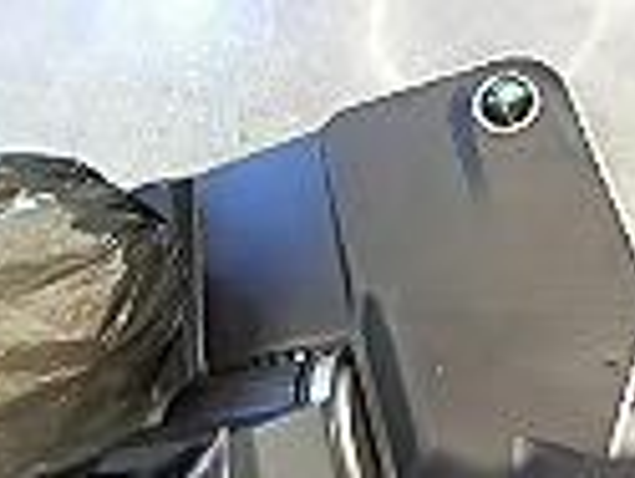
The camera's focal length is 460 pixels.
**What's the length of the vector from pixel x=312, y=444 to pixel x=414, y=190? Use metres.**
0.241 metres

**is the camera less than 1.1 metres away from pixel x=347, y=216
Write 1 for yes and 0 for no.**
1

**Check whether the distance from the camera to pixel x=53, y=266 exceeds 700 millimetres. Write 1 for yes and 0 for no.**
0

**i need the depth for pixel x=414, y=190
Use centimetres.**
43.5 centimetres

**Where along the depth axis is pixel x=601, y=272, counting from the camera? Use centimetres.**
37.8 centimetres

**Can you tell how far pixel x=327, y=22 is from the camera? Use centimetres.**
80.3 centimetres

